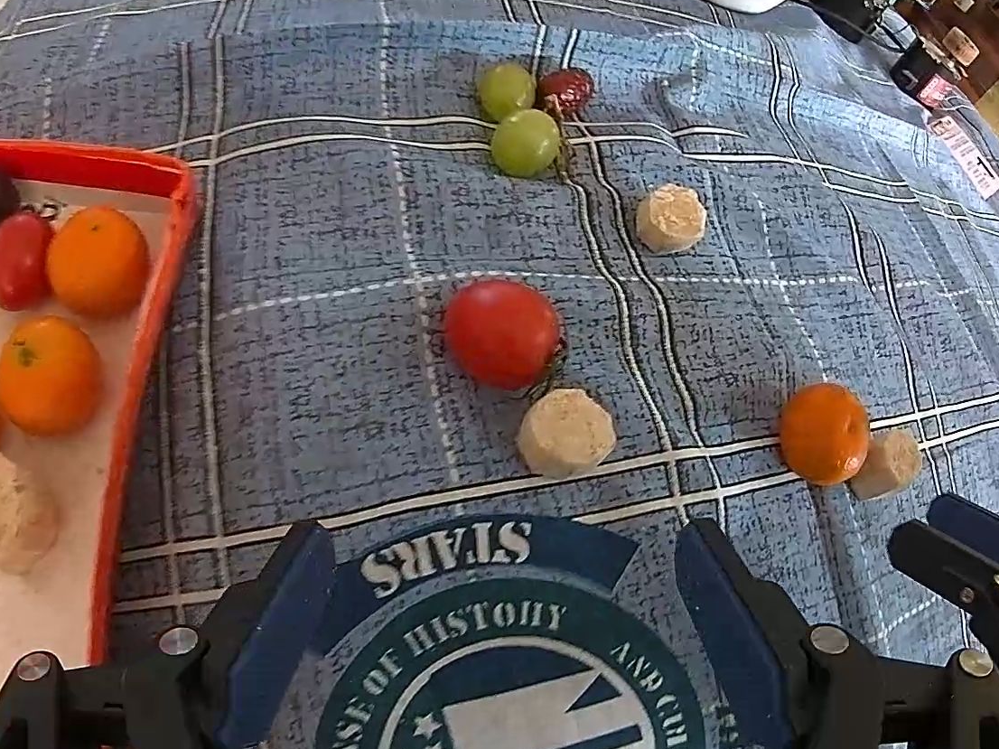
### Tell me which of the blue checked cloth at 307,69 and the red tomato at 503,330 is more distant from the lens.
The blue checked cloth is further.

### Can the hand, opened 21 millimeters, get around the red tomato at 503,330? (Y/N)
N

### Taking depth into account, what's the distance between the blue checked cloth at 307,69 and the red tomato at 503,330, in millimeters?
Estimated: 154 millimeters.

